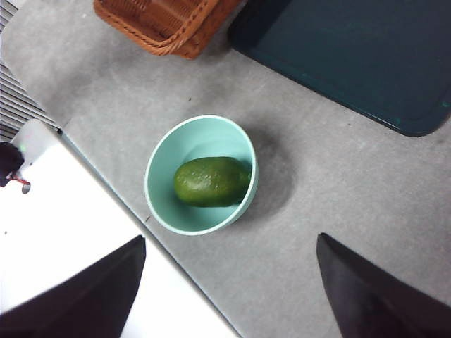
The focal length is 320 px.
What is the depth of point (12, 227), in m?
0.462
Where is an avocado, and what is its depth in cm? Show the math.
Location: (211, 182)
Edge pixels: (211, 157), (213, 207)
Apparent size = √((213 - 211)² + (207 - 157)²) = 50 px
Physical size ≈ 5.0 cm
Depth = focal length × physical size / apparent size = 320 × 5.0 / 50 = 32.0 cm
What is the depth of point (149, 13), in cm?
47.3
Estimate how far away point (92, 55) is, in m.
0.506
